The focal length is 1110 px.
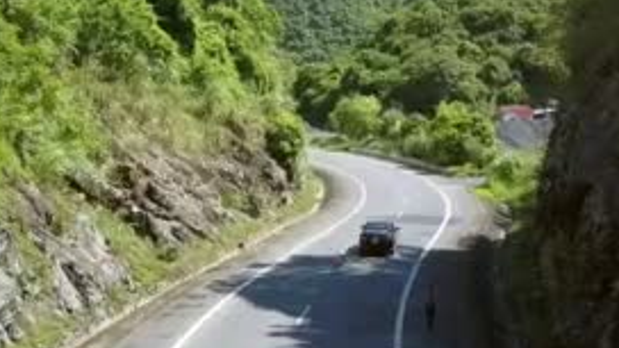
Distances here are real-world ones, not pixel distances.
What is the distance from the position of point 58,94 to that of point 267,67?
2440cm

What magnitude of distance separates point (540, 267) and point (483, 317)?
1.93 metres

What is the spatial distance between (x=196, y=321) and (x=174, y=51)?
16829 millimetres

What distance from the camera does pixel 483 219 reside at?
162ft

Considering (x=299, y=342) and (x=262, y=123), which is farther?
(x=262, y=123)

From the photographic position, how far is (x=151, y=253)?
1232 inches

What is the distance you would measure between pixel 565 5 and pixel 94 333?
20047 mm

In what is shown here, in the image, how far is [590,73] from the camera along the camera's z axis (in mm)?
28626

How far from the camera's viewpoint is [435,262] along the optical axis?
38.1m

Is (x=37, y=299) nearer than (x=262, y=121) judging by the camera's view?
Yes

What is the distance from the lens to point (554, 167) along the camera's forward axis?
3034 cm

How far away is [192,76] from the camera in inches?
1688

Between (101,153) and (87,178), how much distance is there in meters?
2.12

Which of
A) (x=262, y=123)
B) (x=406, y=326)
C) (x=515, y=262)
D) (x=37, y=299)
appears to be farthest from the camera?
(x=262, y=123)

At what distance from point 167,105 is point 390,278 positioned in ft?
34.1

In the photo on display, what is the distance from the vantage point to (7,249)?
2247cm

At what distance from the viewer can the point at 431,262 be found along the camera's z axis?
38.1m

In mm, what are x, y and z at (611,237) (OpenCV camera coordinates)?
(5701, 1191, 21652)

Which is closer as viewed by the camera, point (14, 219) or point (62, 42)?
point (14, 219)

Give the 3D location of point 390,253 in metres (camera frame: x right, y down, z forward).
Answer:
(2.78, 2.75, 39.08)

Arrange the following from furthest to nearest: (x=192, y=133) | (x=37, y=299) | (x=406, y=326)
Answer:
(x=192, y=133) > (x=406, y=326) > (x=37, y=299)

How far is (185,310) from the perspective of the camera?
2807cm

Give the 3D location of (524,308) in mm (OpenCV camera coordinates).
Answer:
(5163, 3224, 27475)
